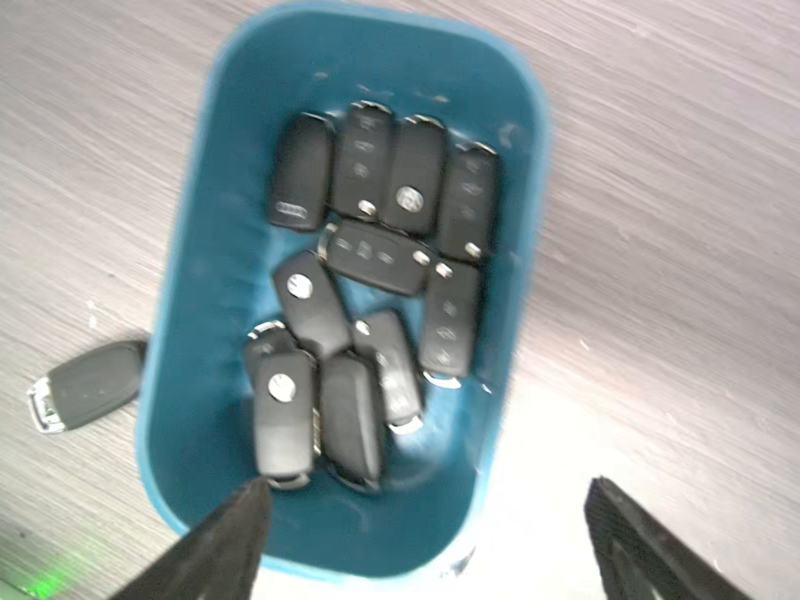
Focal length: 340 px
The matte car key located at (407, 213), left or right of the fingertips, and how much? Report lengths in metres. left by 0.021
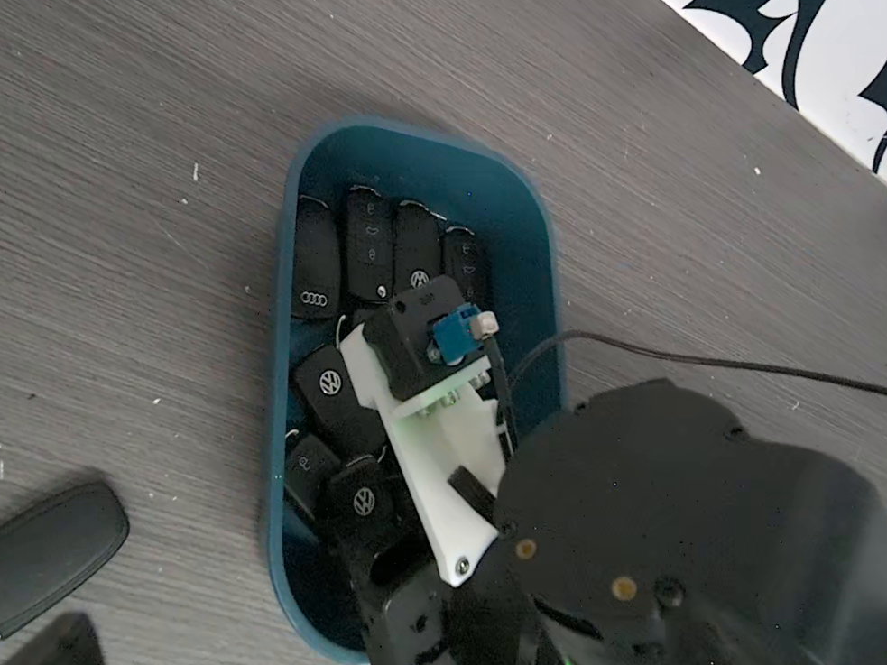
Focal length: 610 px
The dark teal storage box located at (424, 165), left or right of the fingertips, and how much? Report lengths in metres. right by 0.031
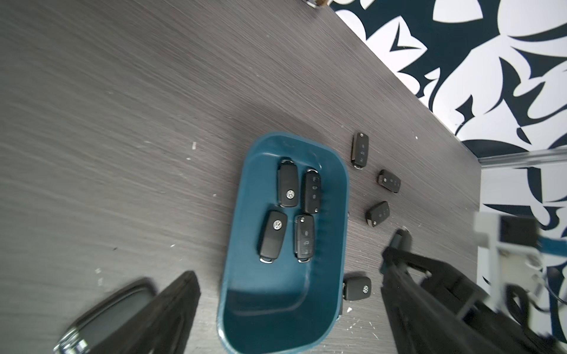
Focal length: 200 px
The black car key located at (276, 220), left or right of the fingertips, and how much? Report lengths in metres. left by 0.016
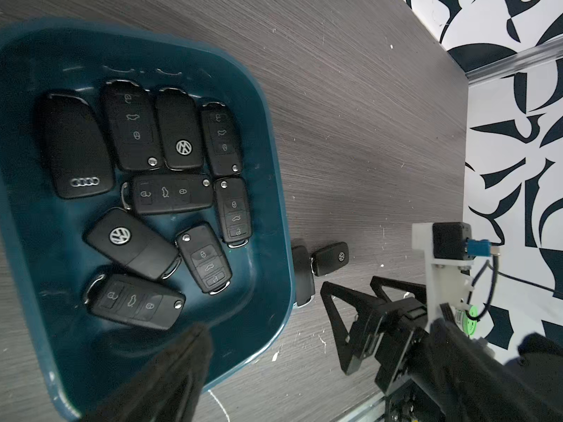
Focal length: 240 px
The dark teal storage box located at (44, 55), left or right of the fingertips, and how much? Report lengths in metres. left by 0.161
